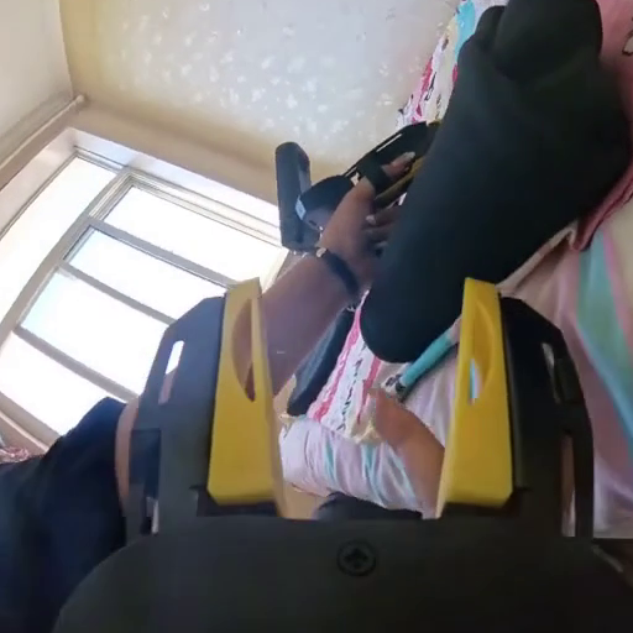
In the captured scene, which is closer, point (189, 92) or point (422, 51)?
point (422, 51)

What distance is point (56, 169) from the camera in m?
2.240

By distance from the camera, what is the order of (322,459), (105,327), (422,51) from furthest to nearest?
(105,327)
(422,51)
(322,459)

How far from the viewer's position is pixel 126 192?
7.620 feet

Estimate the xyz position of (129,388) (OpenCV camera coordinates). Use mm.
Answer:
(-1057, 412, 1798)

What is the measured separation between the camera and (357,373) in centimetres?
47.4

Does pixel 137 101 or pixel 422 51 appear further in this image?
pixel 137 101

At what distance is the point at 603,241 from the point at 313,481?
0.724 metres

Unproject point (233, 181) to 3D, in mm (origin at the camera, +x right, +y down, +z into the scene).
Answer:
(-585, -910, 2229)

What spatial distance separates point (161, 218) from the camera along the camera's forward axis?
2307mm

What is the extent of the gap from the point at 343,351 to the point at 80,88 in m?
3.075

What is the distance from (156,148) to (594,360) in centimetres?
272.8

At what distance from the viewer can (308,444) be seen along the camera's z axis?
0.671 metres

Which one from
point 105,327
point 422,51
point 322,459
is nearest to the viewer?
point 322,459

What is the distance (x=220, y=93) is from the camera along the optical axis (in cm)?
192.4

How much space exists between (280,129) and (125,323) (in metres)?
1.547

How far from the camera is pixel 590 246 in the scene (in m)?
0.134

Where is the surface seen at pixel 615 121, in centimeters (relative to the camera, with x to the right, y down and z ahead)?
(13.7, -8.9, 10.6)

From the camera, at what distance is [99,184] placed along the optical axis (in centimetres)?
229.2

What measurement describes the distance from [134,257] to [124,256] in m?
0.074

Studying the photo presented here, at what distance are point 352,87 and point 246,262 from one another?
1291mm

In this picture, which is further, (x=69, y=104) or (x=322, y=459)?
(x=69, y=104)

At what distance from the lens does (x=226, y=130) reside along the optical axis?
216.2 centimetres
